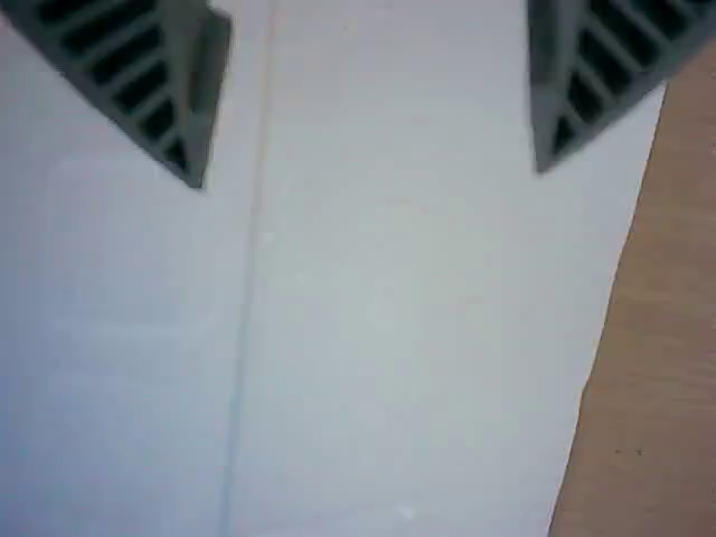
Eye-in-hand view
Input: Let me know the depth of the wooden table located at (660, 370).
Output: 30.2 cm
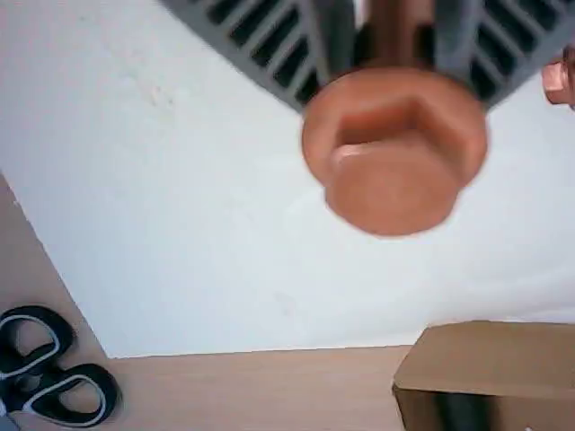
Input: Let me know the depth of the spot at pixel (181, 373).
Output: 26.2 cm
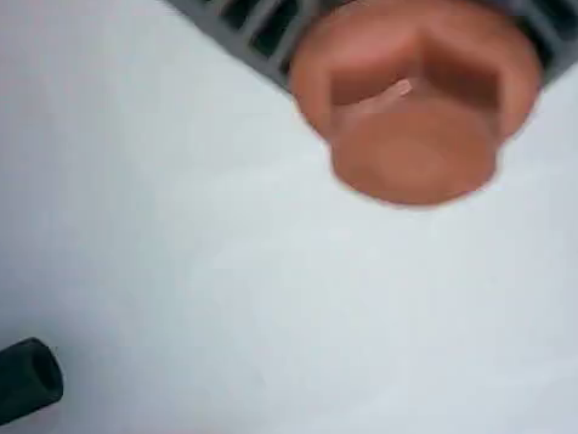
Input: Let me know the depth of the spot at pixel (5, 20).
Output: 33.8 cm
